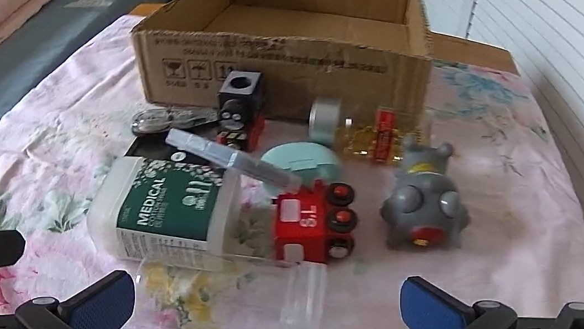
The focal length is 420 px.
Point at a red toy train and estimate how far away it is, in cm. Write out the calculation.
Pixel: (315, 222)
Edges: (274, 221), (357, 221)
Size in pixels = 357 - 274 = 83 px
Actual size ≈ 4.9 cm
Distance = focal length · actual size / size in pixels = 420 · 4.9 / 83 = 24.8 cm
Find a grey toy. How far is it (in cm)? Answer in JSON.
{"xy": [423, 212], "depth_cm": 24.4}
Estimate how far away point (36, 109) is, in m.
0.39
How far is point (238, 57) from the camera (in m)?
0.33
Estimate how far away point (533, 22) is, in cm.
53.2
